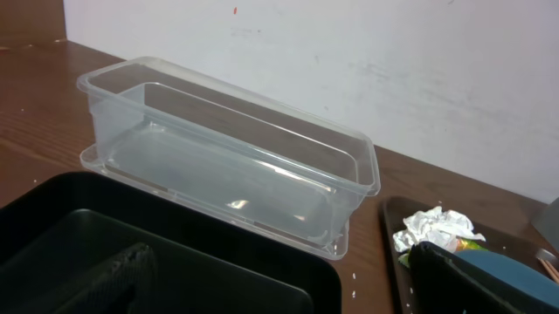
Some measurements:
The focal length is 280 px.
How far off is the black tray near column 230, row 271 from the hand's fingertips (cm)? Approx. 19.5 centimeters.
